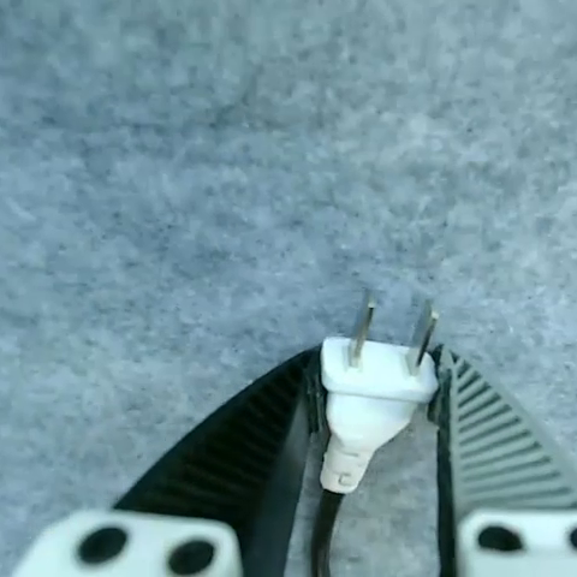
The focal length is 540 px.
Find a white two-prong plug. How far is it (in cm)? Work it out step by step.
Location: (378, 384)
Opposite edges: (327, 394), (433, 394)
Apparent size = 433 - 327 = 106 px
Real size ≈ 2.3 cm
Distance = focal length · real size / apparent size = 540 · 2.3 / 106 = 11.7 cm
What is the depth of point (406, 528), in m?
0.148
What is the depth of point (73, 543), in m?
0.073
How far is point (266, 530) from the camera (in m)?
0.088
